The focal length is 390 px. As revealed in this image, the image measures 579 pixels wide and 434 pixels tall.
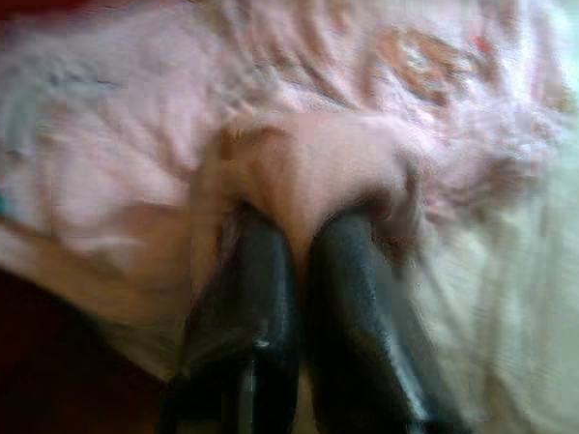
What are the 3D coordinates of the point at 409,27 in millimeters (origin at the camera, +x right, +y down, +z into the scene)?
(230, -366, 748)

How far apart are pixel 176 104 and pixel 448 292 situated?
442 mm

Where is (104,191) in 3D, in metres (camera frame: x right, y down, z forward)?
(-0.182, -0.025, 0.373)

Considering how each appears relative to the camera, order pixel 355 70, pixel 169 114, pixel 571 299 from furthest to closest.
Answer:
pixel 355 70 > pixel 169 114 > pixel 571 299

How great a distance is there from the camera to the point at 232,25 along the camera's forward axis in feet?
2.320

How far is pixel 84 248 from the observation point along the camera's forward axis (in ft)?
1.237

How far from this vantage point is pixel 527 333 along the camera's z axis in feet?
1.336

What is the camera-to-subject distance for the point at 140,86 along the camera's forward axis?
56.5 centimetres

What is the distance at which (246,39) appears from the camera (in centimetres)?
68.4

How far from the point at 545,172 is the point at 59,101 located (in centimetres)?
67.6

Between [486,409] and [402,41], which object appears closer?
[486,409]

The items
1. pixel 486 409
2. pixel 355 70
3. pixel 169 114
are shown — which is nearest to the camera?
pixel 486 409

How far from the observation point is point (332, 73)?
0.639 meters

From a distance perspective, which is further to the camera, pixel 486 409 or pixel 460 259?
pixel 460 259

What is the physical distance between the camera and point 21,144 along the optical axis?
0.452m

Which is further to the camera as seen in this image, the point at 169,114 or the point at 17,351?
the point at 17,351

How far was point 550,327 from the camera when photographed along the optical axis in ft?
1.359

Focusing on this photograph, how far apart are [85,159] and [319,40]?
461 mm

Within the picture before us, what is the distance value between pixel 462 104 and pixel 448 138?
0.101 meters

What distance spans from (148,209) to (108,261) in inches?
2.74

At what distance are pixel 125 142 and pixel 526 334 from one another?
522 millimetres

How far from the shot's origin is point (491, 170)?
0.530m

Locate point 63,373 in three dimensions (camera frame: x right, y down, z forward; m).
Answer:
(-0.492, 0.340, 0.822)
